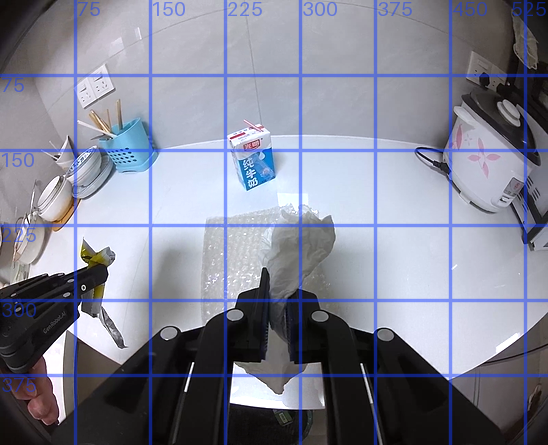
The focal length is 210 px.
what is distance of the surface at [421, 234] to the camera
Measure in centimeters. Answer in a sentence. I'd say 30.9 centimeters.
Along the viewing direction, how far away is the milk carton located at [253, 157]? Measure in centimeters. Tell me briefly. 34.8 centimeters, roughly.
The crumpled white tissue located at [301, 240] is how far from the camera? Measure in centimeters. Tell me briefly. Maybe 9.6 centimeters.
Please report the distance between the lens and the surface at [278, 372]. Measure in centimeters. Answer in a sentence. That's 10.3 centimeters.
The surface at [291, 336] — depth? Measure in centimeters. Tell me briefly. 7.2 centimeters.
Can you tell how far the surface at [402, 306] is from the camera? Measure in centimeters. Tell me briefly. Estimated at 24.7 centimeters.
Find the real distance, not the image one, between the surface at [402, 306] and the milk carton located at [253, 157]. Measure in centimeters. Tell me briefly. Around 33.2 centimeters, point to point.
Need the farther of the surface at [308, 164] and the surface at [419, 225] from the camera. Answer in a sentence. The surface at [308, 164] is deeper.
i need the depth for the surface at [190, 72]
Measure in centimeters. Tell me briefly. Maybe 34.9 centimeters.
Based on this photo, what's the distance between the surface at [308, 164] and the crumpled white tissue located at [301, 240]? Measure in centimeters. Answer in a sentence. My estimate is 35.7 centimeters.
